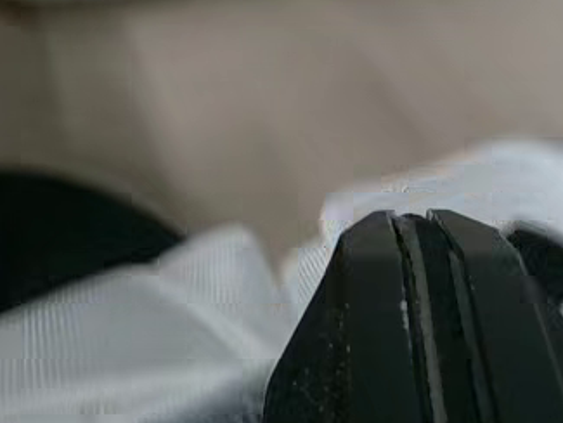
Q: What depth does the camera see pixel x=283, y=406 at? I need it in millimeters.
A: About 64 millimeters.
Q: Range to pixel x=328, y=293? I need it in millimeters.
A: About 72 millimeters.
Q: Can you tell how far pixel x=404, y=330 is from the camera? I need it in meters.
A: Close to 0.065 meters.
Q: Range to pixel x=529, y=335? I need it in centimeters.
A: Its depth is about 6.4 centimeters.
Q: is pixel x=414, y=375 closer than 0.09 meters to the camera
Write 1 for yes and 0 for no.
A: 1
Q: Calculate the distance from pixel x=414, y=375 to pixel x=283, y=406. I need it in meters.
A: Straight line: 0.013 meters.
